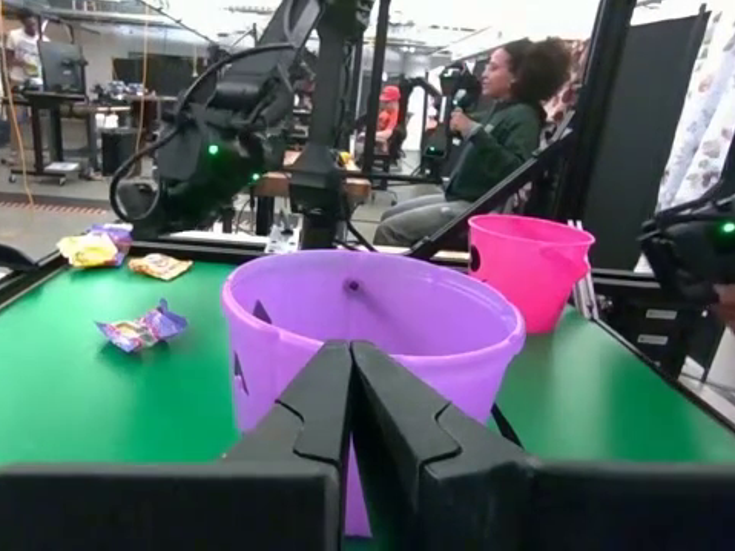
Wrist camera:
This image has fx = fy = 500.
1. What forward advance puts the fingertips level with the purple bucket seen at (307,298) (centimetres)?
25.3 centimetres or so.
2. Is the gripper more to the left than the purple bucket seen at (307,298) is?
no
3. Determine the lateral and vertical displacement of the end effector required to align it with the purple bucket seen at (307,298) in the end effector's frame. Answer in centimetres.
The gripper should go 1.2 centimetres to the left and 8.7 centimetres down.
